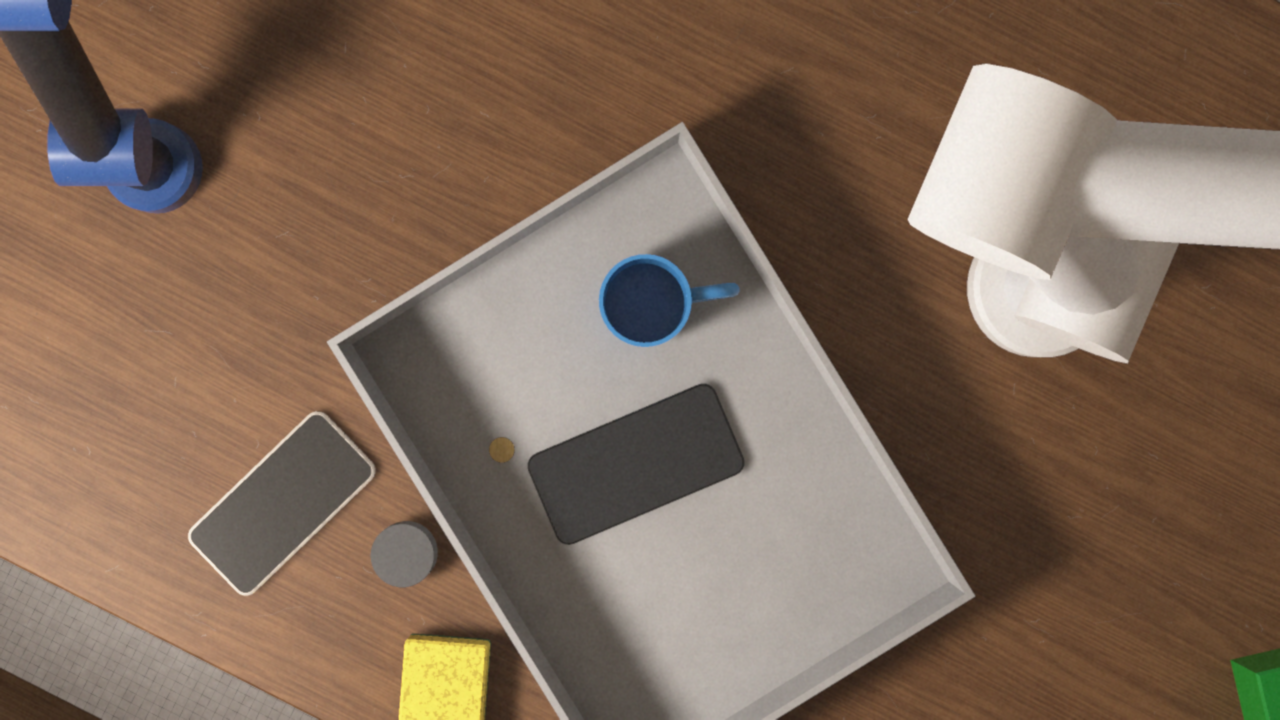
> I need to know: is the phone at (281,503) over 0.9 m from the camera?
(1) Yes
(2) No
(1) Yes
> What's the range from the camera to the mug at (651,299)?
(1) 3.15 m
(2) 1.43 m
(3) 0.97 m
(4) 2.12 m
(2) 1.43 m
> Camera distance of the coin at (501,449)?
(1) 2.79 m
(2) 5.41 m
(3) 1.44 m
(3) 1.44 m
> Report the depth value at the spot at (868,582).
(1) 0.99 m
(2) 3.07 m
(3) 2.10 m
(4) 1.44 m
(4) 1.44 m
> What depth does the camera see the spot at (963,263) at?
(1) 2.67 m
(2) 1.44 m
(2) 1.44 m
> Quick one: depth of the spot at (518,692)?
(1) 1.44 m
(2) 0.93 m
(1) 1.44 m
> What's the z-distance of the spot at (420,287) from the camera?
(1) 1.37 m
(2) 2.15 m
(1) 1.37 m
> What's the z-distance of the spot at (670,655) from the camera?
(1) 0.51 m
(2) 0.86 m
(3) 1.44 m
(4) 2.42 m
(3) 1.44 m
